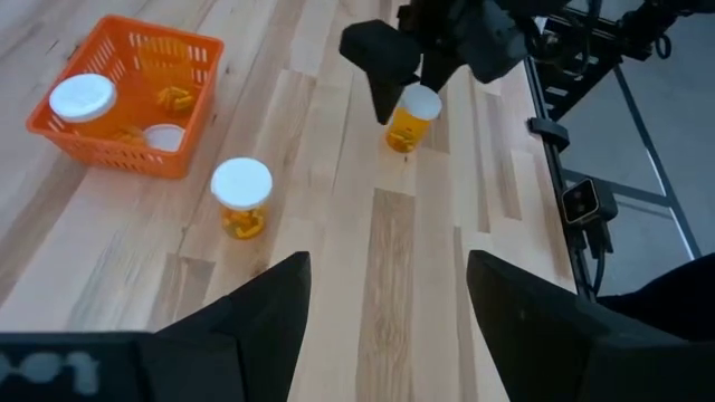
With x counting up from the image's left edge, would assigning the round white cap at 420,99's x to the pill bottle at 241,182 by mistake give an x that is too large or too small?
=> too large
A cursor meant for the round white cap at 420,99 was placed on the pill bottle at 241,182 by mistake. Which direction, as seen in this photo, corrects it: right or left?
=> right
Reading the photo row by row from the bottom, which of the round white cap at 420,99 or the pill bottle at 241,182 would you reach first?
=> the pill bottle
